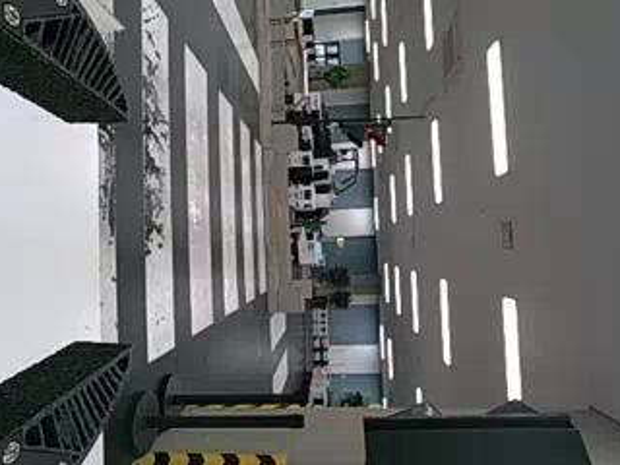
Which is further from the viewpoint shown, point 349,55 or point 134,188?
point 349,55

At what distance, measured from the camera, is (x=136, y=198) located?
7.580ft

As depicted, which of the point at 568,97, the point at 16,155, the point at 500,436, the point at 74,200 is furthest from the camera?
the point at 568,97

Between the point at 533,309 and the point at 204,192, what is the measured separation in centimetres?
291.3

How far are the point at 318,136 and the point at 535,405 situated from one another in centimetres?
769.8

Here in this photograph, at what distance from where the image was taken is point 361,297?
43.318 ft

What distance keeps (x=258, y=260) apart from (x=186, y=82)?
318.0cm

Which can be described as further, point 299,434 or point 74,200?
point 299,434

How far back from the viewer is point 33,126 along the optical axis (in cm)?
47.2

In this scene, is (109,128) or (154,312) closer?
(109,128)

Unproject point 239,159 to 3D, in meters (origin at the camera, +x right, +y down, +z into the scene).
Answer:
(-0.847, -0.866, 4.973)

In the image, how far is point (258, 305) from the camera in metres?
5.826

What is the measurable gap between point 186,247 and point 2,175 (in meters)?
2.736

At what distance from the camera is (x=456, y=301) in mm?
5795

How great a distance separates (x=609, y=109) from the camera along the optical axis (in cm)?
254.5

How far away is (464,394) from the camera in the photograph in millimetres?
5591

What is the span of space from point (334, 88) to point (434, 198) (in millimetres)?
7776

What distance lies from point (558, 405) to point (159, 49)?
380.3 cm

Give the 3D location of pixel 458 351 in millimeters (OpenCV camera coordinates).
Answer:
(1995, 1613, 5805)

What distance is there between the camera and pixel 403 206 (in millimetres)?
9426

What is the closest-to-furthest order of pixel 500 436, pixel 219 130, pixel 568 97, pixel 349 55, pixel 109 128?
pixel 500 436 → pixel 109 128 → pixel 568 97 → pixel 219 130 → pixel 349 55

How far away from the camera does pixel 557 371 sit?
3233mm

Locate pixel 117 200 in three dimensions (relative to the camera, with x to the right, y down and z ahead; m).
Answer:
(-0.988, -0.164, 2.097)
